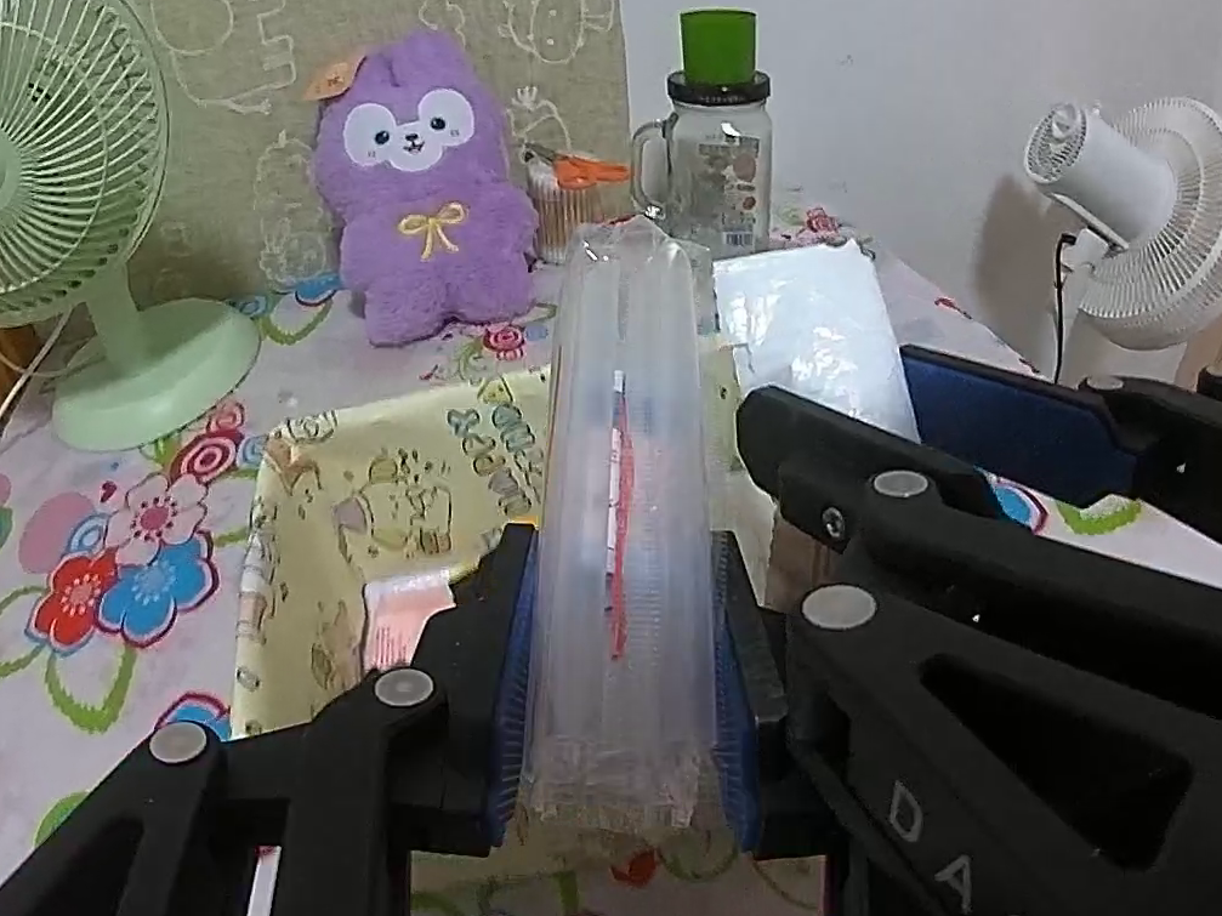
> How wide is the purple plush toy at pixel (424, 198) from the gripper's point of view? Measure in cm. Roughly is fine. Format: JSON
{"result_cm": 14}
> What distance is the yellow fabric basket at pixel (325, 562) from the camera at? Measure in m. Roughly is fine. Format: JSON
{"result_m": 0.26}
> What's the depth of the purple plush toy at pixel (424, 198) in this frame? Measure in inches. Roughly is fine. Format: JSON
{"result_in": 18}
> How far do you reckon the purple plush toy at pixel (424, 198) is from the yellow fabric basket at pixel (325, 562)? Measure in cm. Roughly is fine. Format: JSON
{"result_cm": 27}
